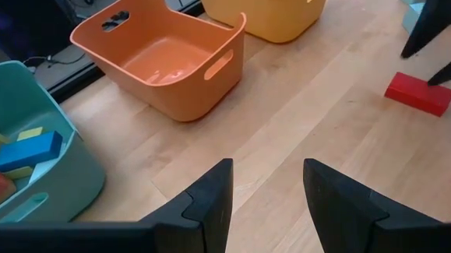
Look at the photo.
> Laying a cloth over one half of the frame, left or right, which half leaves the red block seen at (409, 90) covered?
right
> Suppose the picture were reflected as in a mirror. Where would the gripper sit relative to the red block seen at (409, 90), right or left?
right
